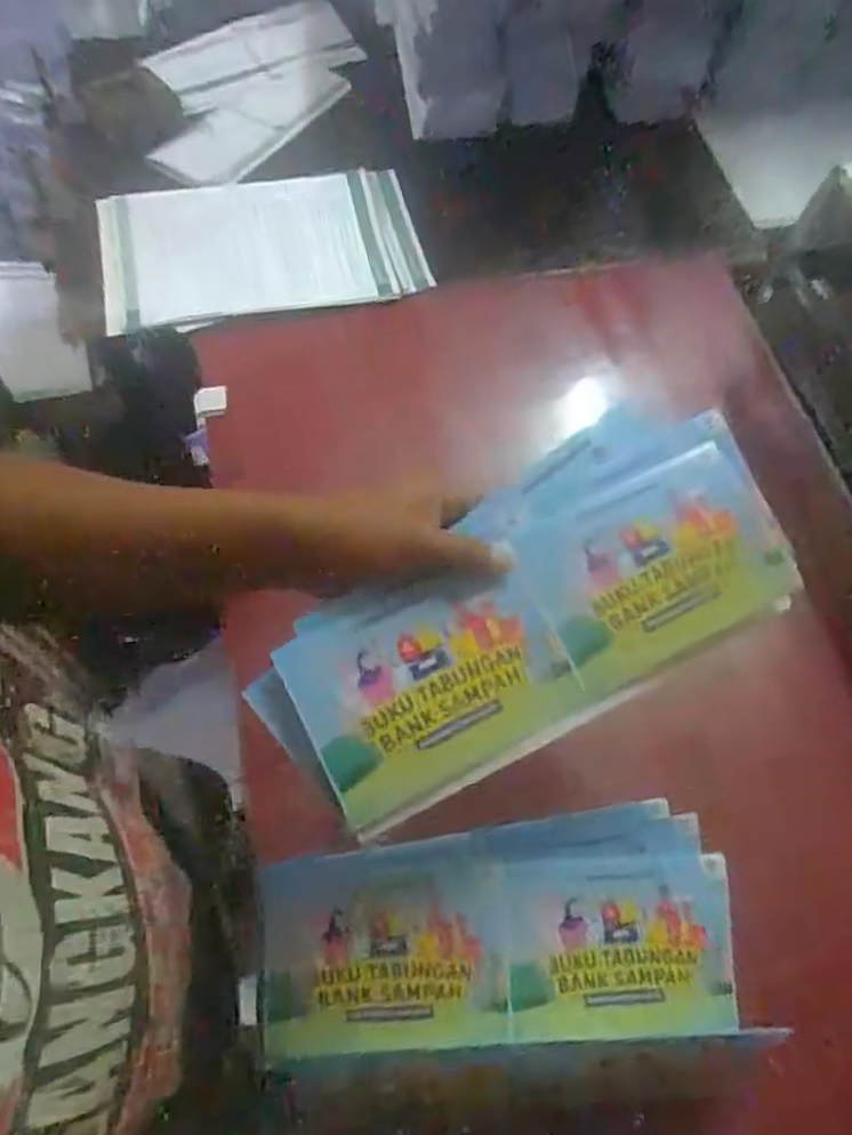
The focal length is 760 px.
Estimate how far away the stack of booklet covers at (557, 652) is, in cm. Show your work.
Opposite edges: (281, 747), (753, 474)
Real size ≈ 32.4 cm
Size in pixels = sqrt((753 - 281)^2 + (747 - 474)^2) = 545 px
Depth = focal length * real size / size in pixels = 760 * 32.4 / 545 = 45.2 cm
